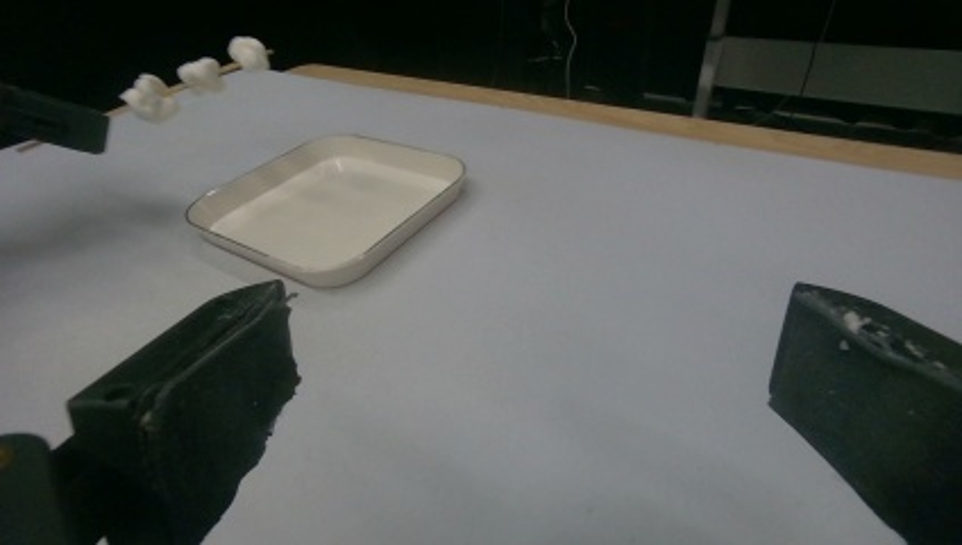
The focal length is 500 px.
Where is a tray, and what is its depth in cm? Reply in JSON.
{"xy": [341, 273], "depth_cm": 26.9}
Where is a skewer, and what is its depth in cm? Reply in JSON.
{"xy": [193, 73], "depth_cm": 29.2}
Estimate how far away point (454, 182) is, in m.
0.33
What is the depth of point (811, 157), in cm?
39.2
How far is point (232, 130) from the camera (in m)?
0.49
